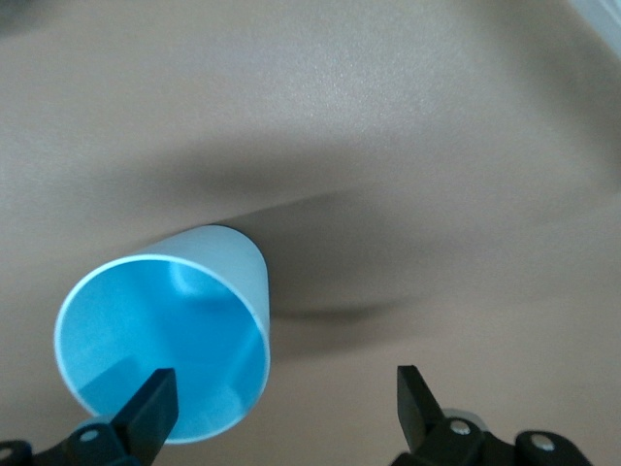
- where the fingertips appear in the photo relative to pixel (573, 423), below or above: above
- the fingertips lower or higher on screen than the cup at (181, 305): lower
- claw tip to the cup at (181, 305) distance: 0.081 metres
